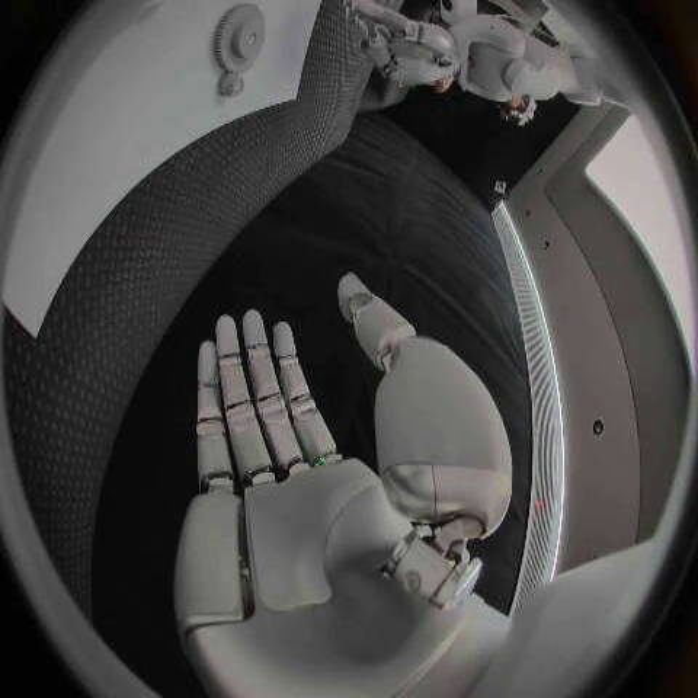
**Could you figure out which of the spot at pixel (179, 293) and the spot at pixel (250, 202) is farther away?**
the spot at pixel (250, 202)

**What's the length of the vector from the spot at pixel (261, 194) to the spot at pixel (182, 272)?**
17.4cm

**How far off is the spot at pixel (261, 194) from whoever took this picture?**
27.5cm

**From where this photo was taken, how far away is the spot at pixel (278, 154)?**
25.6cm

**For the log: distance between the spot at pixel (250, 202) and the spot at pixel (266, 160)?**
6.0cm

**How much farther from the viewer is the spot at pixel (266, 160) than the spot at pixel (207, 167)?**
9.5cm

